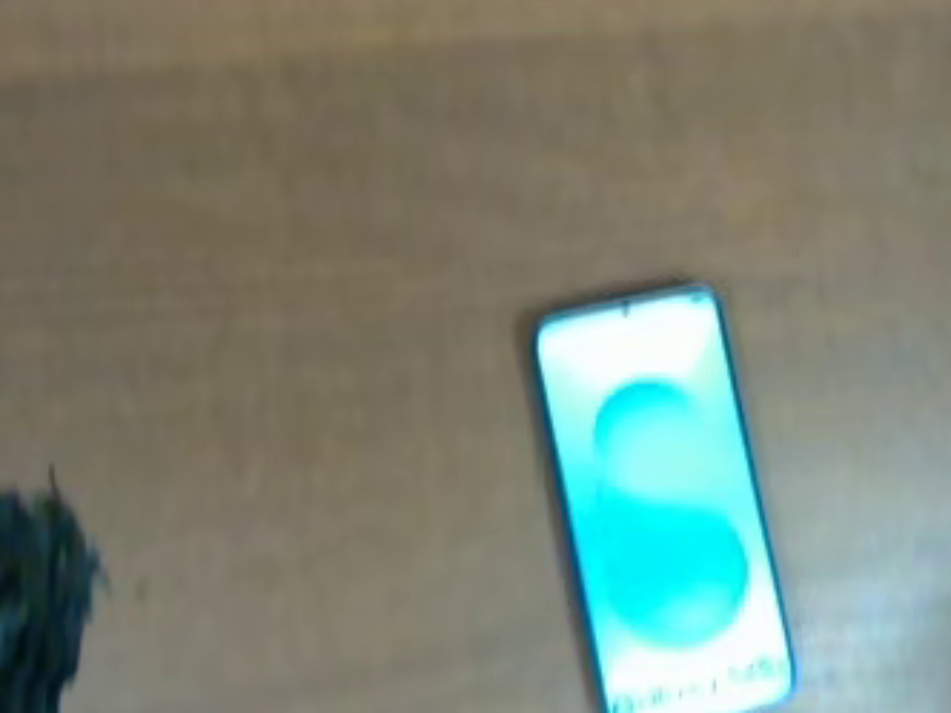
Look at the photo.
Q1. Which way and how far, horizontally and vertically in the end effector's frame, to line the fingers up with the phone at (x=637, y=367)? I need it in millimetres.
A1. Go 35 millimetres to the right and 134 millimetres down.

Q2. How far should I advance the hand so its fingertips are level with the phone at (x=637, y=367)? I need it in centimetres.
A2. I'd say 22.7 centimetres.

